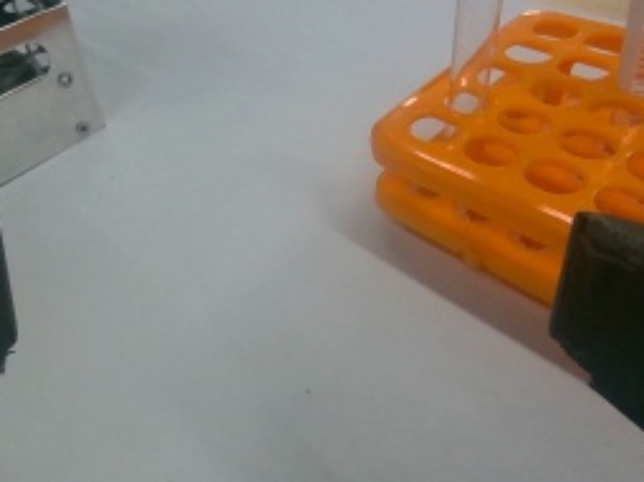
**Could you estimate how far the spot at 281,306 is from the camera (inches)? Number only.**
8

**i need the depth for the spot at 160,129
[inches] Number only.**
12

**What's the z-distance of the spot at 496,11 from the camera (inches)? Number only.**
7

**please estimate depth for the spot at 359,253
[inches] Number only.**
9

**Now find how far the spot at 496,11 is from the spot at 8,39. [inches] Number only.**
8

